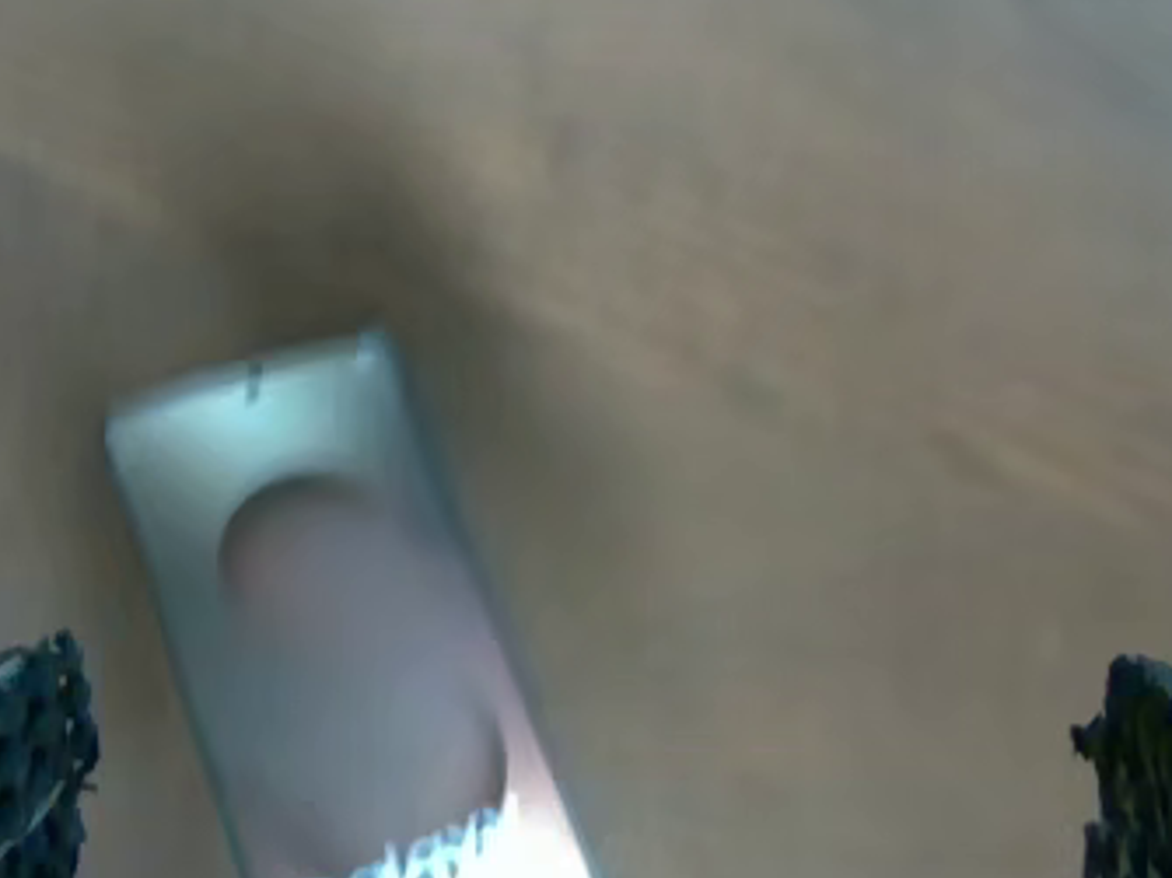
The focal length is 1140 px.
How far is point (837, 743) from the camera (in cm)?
32.8
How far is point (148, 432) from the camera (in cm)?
27.7
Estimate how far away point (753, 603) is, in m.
0.335
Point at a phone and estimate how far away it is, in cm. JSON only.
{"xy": [393, 813], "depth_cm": 26.4}
